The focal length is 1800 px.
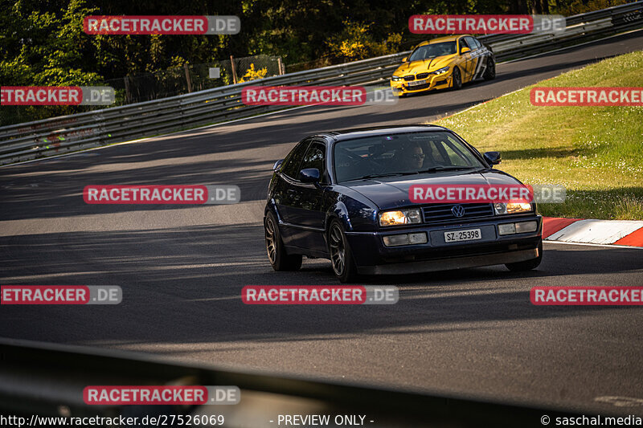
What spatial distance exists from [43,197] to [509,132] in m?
11.1

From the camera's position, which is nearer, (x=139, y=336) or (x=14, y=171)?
(x=139, y=336)

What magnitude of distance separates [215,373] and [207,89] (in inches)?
2324

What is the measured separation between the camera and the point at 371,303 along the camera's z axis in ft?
53.3

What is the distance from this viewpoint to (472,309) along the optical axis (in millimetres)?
14922

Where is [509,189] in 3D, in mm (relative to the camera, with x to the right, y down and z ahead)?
(1854, -237, 17719)

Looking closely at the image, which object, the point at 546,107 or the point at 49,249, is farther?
the point at 546,107

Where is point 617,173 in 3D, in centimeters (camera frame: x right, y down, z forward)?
(529, -73, 3219)

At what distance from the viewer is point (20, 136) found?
60.4 meters

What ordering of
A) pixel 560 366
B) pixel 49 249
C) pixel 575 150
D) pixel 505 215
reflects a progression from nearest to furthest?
1. pixel 560 366
2. pixel 505 215
3. pixel 49 249
4. pixel 575 150

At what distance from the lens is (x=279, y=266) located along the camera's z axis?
70.1ft

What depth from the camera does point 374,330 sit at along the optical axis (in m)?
14.0

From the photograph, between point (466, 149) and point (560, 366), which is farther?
point (466, 149)

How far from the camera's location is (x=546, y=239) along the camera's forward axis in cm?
2353

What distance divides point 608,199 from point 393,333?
12936 millimetres

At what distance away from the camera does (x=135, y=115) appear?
6175 centimetres

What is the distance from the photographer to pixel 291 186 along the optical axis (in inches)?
843

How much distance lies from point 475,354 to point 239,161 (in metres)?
34.1

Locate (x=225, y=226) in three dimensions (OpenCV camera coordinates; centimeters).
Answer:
(-162, 22, 3033)

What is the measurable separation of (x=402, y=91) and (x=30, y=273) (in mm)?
40003

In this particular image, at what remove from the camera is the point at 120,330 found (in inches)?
603

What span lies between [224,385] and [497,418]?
145 centimetres

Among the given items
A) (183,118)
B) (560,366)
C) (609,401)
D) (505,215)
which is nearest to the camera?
(609,401)
